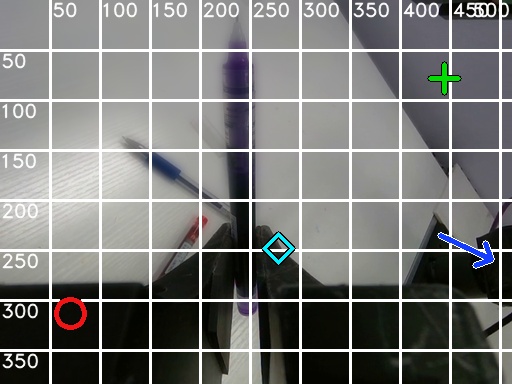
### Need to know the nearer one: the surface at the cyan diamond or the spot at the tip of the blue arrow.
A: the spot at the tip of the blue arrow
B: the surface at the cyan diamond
B

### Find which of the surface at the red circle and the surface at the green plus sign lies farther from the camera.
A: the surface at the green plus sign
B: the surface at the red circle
A

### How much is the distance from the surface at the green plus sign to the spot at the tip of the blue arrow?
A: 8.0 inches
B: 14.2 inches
B

